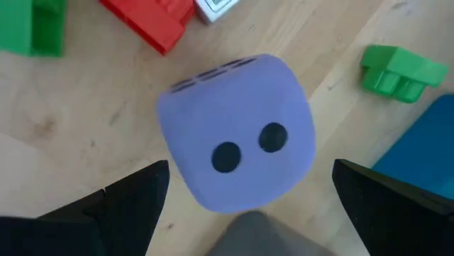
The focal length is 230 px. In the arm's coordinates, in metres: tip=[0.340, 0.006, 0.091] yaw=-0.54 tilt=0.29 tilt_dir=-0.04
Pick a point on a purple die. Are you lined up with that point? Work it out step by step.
Purple die: at (235, 118)
Where the gripper would land: (241, 157)
Offset right in the picture ~ -0.004 m
Offset up in the picture ~ 0.022 m
Picture right, in the arm's axes = (cos(yaw), sin(yaw)) = (cos(-0.54), sin(-0.54)) = (0.858, -0.514)
Picture up, in the arm's axes = (-sin(yaw), cos(yaw)) = (0.514, 0.858)
Move = offset right * picture right + offset up * picture up = -0.004 * (0.858, -0.514) + 0.022 * (0.514, 0.858) = (0.008, 0.021) m
New position = tip + move = (0.340, 0.006) + (0.008, 0.021) = (0.348, 0.027) m
Length of the move = sqrt(0.008**2 + 0.021**2) = 0.022 m
Lined up (within 0.02 m)? 0.022 >= 0.02, so no
